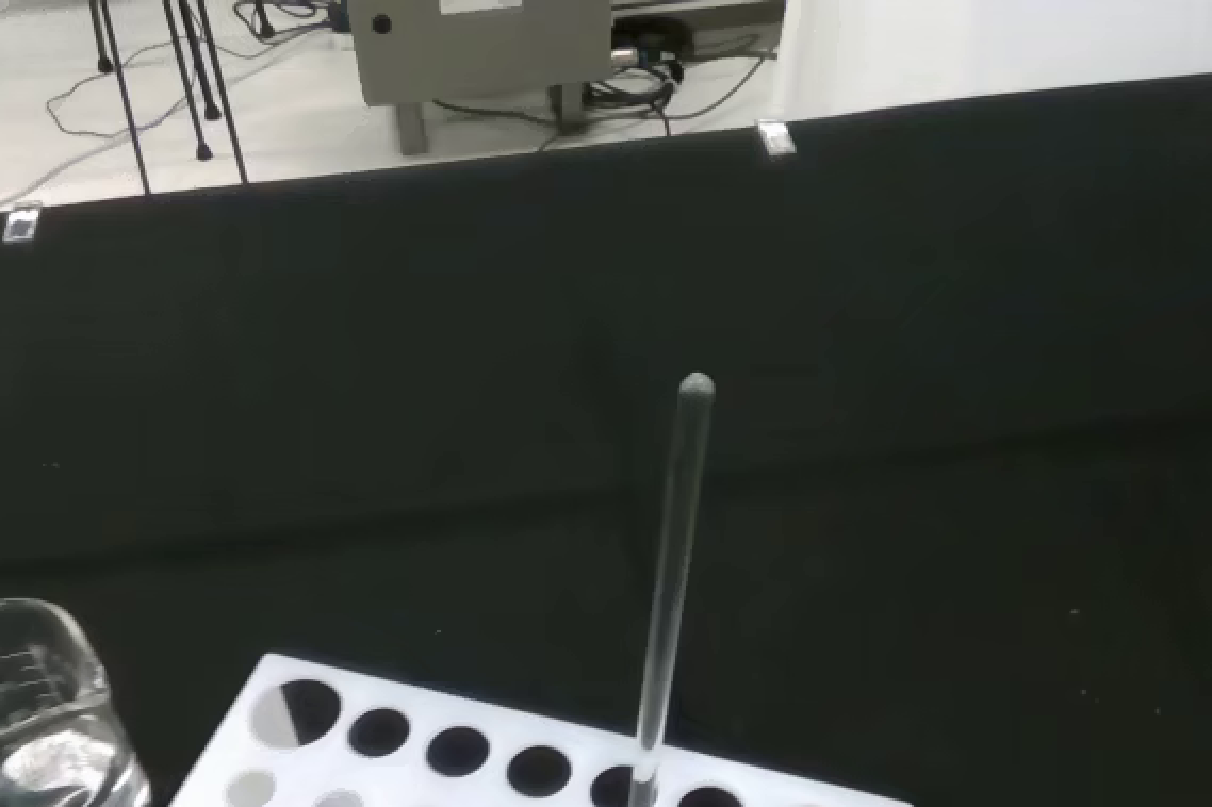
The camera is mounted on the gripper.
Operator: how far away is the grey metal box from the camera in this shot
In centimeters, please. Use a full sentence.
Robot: The distance between the camera and the grey metal box comes out to 227.5 cm.
